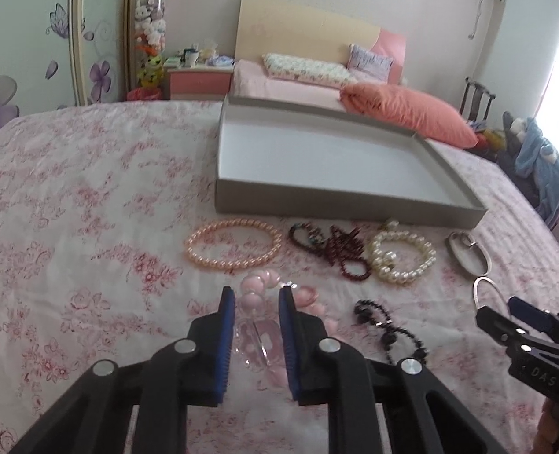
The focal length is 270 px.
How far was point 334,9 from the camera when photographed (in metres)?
1.642

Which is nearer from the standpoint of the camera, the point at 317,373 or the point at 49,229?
the point at 317,373

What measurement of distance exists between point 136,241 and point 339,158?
25.3cm

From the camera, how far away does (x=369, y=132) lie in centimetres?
39.7

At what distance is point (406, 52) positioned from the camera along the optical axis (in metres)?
1.959

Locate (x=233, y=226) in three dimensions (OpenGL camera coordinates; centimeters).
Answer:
(-3.7, 0.0, -21.5)

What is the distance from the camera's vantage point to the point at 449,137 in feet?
3.802

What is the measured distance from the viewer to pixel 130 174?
237mm

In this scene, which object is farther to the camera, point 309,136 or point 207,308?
point 309,136

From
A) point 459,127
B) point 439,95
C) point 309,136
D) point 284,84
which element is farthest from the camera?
point 439,95

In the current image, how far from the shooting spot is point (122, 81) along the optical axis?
5.334 ft

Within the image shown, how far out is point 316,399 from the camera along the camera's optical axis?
0.062 metres

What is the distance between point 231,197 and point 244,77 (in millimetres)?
1611

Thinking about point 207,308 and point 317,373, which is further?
point 207,308

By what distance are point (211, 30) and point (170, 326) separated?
2219 mm

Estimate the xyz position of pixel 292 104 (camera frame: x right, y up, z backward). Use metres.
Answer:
(0.020, 0.175, -0.359)

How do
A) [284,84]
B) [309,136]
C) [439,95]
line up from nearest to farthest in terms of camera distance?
[309,136]
[284,84]
[439,95]

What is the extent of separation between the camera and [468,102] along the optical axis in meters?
1.937

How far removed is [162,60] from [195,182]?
1.948 meters

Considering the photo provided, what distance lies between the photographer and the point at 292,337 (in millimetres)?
81

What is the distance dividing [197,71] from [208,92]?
0.179 m

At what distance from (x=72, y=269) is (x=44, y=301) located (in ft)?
0.111

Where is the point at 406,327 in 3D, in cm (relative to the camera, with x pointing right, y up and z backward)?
(9.6, -7.4, -17.7)
